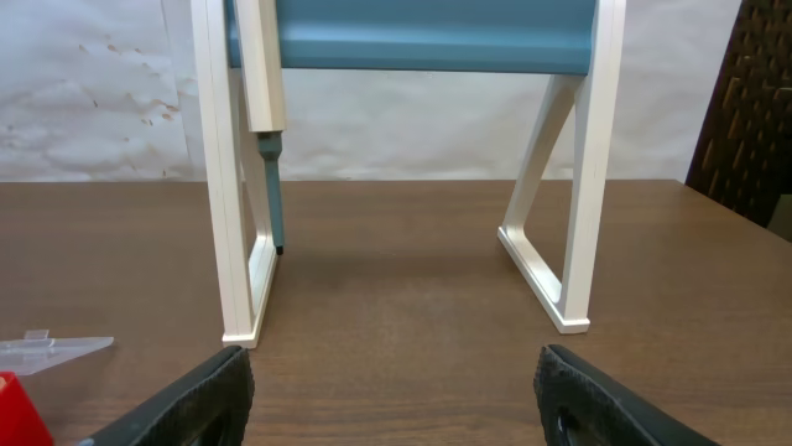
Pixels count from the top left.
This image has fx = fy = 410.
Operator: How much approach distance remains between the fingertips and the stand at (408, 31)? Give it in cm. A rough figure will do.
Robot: 24
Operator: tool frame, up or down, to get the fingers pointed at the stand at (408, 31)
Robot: up
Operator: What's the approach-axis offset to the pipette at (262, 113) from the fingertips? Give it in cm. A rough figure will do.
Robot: 18
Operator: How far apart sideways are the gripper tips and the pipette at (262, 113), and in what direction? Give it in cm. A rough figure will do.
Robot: left: 8
